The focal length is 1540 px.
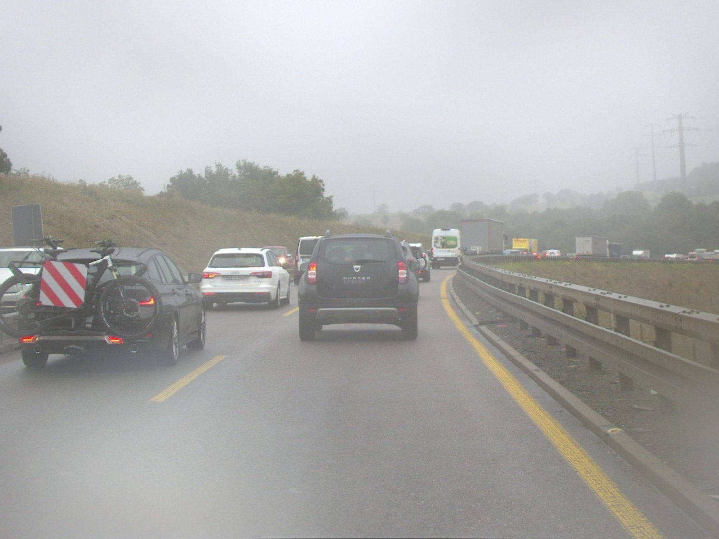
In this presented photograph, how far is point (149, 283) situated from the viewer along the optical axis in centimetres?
1678

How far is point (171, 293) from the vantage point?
16769 mm

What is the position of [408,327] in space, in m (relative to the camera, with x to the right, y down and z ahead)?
(0.71, 0.84, 22.36)

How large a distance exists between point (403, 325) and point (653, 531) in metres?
14.7

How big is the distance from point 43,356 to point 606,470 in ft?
27.5

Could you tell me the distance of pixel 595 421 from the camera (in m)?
12.1

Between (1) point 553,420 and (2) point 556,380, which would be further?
(2) point 556,380

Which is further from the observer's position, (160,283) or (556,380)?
(160,283)

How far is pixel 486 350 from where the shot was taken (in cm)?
2072

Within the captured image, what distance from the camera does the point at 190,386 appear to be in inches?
660

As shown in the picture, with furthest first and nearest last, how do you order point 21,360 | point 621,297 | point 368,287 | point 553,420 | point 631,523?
point 368,287 → point 21,360 → point 621,297 → point 553,420 → point 631,523

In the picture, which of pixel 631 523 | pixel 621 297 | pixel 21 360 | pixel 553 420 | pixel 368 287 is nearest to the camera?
pixel 631 523

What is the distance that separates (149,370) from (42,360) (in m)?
1.14

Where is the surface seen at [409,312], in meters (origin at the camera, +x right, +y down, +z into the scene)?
(0.71, 0.62, 22.23)

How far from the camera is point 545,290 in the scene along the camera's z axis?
21856 mm

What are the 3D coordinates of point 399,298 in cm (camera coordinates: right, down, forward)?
(59, 41, 2238)

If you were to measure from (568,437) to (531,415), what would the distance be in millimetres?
1461

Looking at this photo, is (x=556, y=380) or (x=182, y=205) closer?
(x=556, y=380)

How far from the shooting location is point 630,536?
7759 mm

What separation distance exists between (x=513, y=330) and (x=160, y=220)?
8.25m

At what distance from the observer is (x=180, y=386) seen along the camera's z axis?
16.8 metres

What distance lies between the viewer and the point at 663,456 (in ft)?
33.0

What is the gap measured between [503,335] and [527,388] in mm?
7454
